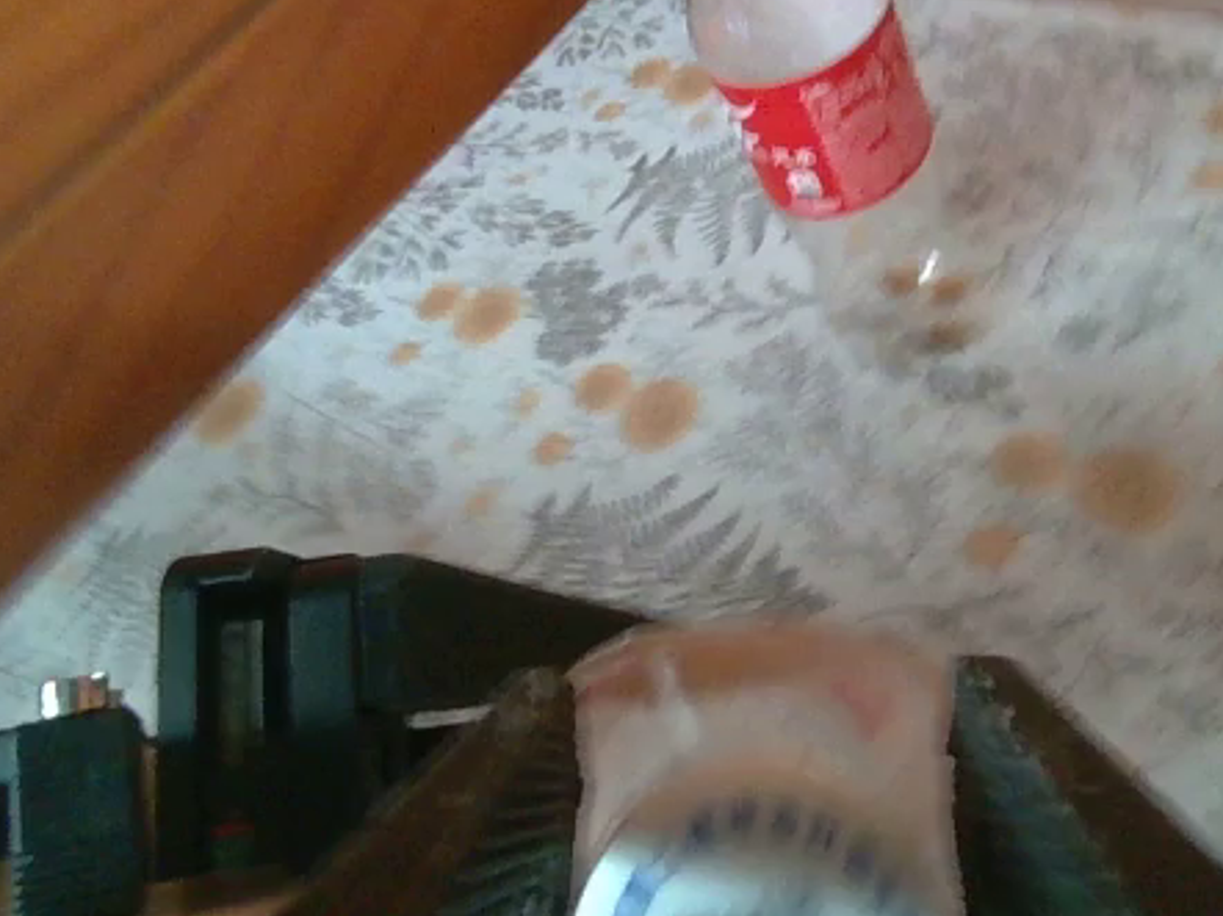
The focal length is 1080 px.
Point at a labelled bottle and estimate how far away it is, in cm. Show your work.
Pixel: (792, 23)
Edge pixels: (719, 92), (900, 24)
Size in the image = sqrt((900 - 719)^2 + (92 - 24)^2) = 193 px
Real size: about 6.5 cm
Distance from the camera = focal length * real size / size in the image = 1080 * 6.5 / 193 = 36.4 cm
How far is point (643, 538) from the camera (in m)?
0.471
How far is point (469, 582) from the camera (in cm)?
14.5
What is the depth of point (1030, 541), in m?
0.406
